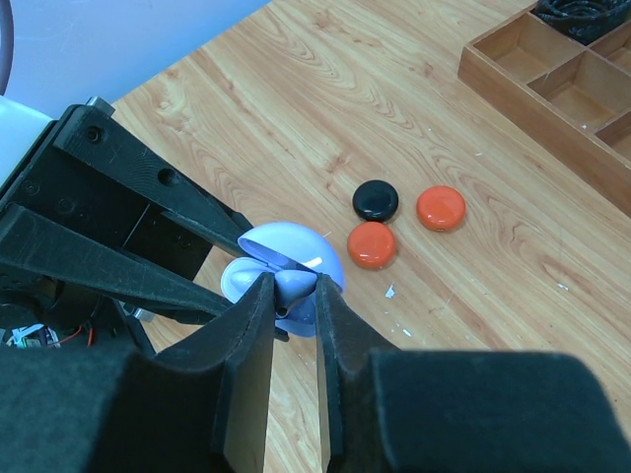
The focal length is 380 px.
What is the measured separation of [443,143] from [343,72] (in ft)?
0.58

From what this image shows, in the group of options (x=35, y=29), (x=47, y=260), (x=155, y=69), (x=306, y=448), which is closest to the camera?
(x=47, y=260)

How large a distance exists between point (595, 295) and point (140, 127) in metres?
0.58

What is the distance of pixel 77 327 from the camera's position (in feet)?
1.32

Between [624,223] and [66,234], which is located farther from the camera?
[624,223]

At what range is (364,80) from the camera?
50.9cm

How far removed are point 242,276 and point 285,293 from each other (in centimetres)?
2.2

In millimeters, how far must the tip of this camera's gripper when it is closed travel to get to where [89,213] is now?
95

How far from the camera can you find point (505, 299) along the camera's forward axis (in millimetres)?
361

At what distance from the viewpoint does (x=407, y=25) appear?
0.54m

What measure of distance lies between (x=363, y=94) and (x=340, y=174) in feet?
0.42

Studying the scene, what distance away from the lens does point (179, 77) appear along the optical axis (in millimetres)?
573

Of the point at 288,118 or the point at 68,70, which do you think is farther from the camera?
the point at 68,70

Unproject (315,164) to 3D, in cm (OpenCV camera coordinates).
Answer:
(0.4, -8.4, 46.3)

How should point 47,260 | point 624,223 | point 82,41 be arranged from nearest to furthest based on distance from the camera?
1. point 47,260
2. point 624,223
3. point 82,41

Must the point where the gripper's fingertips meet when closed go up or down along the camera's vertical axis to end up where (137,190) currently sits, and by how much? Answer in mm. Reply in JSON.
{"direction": "up", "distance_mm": 38}

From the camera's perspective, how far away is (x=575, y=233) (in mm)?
376

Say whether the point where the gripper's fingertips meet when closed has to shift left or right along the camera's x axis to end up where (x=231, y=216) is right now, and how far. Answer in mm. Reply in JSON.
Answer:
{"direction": "left", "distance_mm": 35}

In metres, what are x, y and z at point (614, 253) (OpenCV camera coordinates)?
(0.288, 0.019, 0.362)

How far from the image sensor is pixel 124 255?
0.530ft

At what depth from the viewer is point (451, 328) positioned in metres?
0.36

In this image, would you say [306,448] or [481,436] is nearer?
[481,436]

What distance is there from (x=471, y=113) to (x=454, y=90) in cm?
4.3

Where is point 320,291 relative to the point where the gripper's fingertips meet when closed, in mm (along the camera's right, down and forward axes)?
(9, -1, -24)

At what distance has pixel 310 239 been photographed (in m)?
0.15

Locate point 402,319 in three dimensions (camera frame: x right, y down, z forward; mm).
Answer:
(87, 83, 369)

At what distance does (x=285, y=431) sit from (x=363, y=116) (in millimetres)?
365
